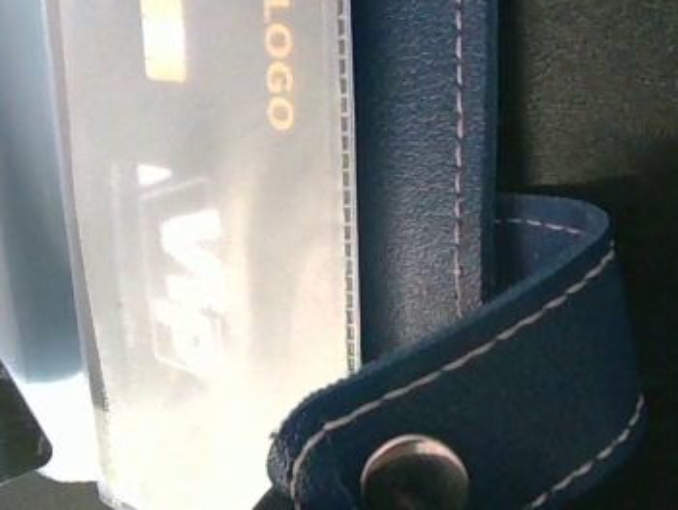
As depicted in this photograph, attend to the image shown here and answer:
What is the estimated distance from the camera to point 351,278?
97mm

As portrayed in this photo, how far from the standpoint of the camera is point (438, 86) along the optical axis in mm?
85

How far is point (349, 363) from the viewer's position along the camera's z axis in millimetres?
100

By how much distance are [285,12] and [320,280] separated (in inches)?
1.33

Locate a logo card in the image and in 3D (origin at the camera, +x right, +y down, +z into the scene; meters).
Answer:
[206,253], at (-0.019, 0.000, 0.110)

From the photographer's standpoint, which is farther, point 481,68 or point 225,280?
point 225,280

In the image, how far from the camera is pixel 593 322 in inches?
2.94

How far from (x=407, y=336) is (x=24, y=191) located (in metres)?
0.080

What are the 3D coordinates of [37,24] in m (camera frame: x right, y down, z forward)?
(-0.049, -0.038, 0.126)

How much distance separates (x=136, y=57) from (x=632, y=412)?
0.080 m

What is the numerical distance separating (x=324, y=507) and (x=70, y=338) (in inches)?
3.40

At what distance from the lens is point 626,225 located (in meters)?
0.080

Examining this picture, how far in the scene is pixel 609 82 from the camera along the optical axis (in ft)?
0.252

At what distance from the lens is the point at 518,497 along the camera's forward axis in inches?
2.80

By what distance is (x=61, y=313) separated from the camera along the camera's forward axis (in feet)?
0.459

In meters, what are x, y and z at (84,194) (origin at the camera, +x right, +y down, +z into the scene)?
(-0.040, -0.010, 0.123)

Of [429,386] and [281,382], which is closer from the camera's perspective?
[429,386]

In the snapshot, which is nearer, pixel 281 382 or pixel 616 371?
pixel 616 371
